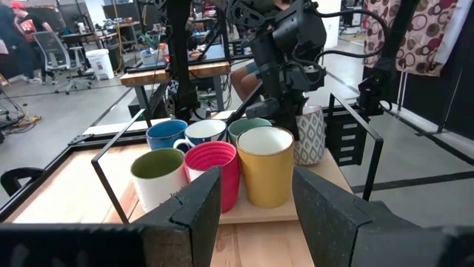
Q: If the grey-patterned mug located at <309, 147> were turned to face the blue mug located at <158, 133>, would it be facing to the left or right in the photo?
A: Left.
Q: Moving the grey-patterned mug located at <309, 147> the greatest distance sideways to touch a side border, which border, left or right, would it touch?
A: Left.
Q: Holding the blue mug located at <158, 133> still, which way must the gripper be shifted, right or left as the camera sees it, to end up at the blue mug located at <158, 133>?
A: Left.
